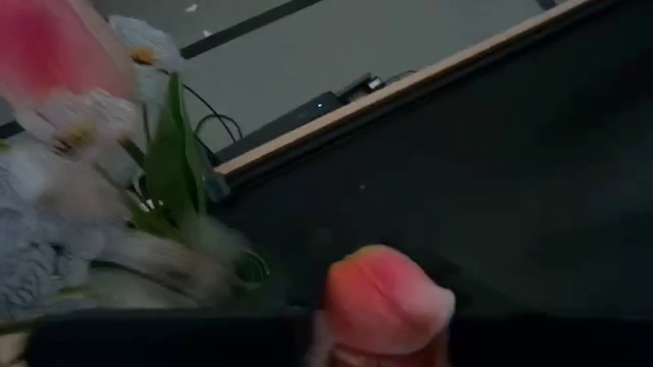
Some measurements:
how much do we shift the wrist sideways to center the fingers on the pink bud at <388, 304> About 0.4 centimetres right.
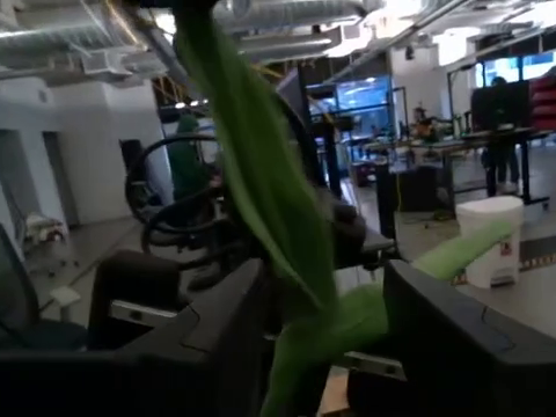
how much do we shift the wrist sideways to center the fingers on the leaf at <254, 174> About 2.2 centimetres left.
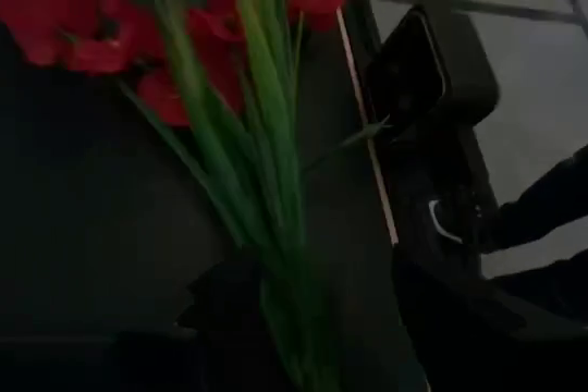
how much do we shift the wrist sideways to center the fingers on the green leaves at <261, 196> About 2.3 centimetres left.
